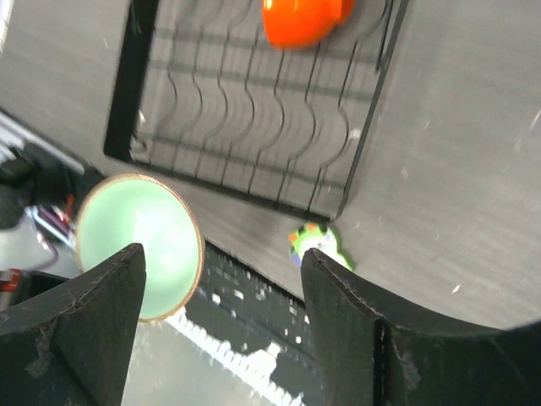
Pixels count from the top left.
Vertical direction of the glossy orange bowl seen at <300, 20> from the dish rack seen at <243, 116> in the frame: up
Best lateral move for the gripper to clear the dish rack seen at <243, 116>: left.
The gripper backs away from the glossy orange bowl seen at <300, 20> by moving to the left.
